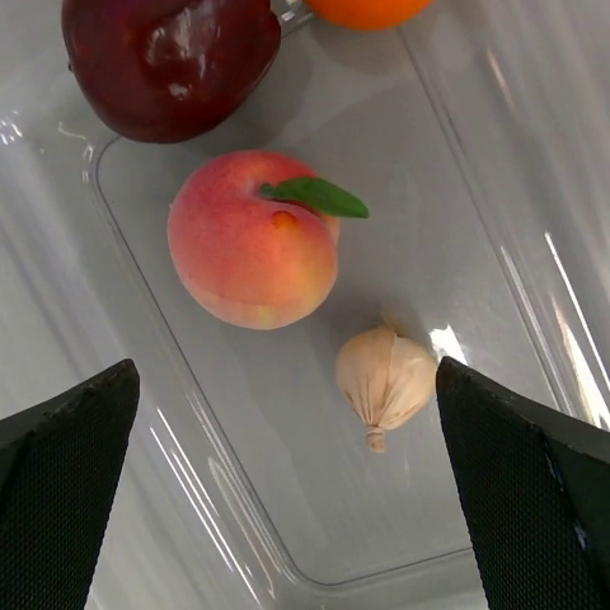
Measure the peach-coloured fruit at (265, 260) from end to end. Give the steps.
True size ≈ 7.1 cm
Edge pixels: (213, 160), (296, 320)
Size in pixels = √((296 - 213)² + (320 - 160)²) = 180 px
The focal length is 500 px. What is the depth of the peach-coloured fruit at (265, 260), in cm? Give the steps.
Distance = focal length · true size / size in pixels = 500 · 7.1 / 180 = 19.7 cm
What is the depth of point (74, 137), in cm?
26.1
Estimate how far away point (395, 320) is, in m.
0.248
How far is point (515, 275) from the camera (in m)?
0.233
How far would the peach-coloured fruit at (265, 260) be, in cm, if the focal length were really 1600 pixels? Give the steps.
Distance = focal length · true size / size in pixels = 1600 · 7.1 / 180 = 63.1 cm
